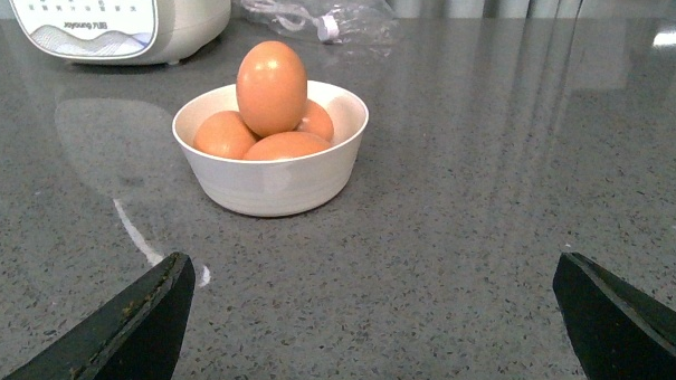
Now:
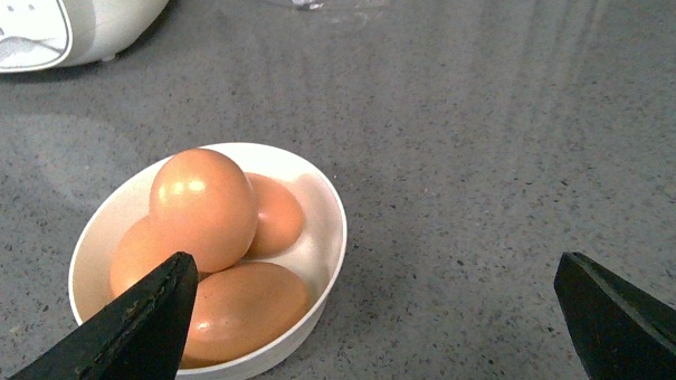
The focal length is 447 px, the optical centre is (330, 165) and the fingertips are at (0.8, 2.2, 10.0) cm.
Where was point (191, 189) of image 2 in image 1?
[269, 66]
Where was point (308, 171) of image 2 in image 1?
[340, 94]
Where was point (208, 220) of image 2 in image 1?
[278, 89]
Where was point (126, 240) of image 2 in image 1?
[209, 122]
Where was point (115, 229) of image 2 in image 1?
[199, 119]
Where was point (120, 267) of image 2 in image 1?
[203, 136]
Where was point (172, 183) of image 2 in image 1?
[257, 61]
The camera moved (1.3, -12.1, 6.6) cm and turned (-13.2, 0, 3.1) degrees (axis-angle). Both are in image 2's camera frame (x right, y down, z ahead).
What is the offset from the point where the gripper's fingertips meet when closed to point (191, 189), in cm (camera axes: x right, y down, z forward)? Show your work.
In image 1: (269, 66)
Lens distortion: small
With the camera's turn undone = (269, 66) rotated by (13.2, 0, -3.1) degrees = (255, -46)
Disparity in y = -46 - 189 = -235 px
Pixels from centre = -46 - 165 = -211 px
Depth = (focal length × move down - pixels from centre × move ahead) / disparity = (447 × (-12.1) - (-211) × 6.6) / (-235) = (-5408.7 - (-1392.6)) / (-235) = -4016.1 / (-235) = 17.1 cm
Right of the camera = (x - centre x) × depth / focal length = (191 - 330) × 17.1 / 447 = -5.3 cm
Down from the camera = (y - centre y) × depth / focal length = (189 - 165) × 17.1 / 447 = 0.9 cm
Offset = (right, down, depth) - fingertips = (-5.3, 0.9, 17.1) - (0.8, 2.2, 10.0) = (-6.1, -1.3, 7.1) cm
Between the fingers? no
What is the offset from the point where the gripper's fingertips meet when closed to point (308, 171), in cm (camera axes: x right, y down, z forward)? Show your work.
In image 1: (340, 94)
Lens distortion: small
With the camera's turn undone = (340, 94) rotated by (13.2, 0, -3.1) degrees = (334, -18)
Disparity in y = -18 - 171 = -189 px
Pixels from centre = -18 - 165 = -183 px
Depth = (focal length × move down - pixels from centre × move ahead) / disparity = (447 × (-12.1) - (-183) × 6.6) / (-189) = (-5408.7 - (-1207.8)) / (-189) = -4200.9 / (-189) = 22.2 cm
Right of the camera = (x - centre x) × depth / focal length = (308 - 330) × 22.2 / 447 = -1.1 cm
Down from the camera = (y - centre y) × depth / focal length = (171 - 165) × 22.2 / 447 = 0.3 cm
Offset = (right, down, depth) - fingertips = (-1.1, 0.3, 22.2) - (0.8, 2.2, 10.0) = (-1.9, -1.9, 12.2) cm
Between the fingers? no
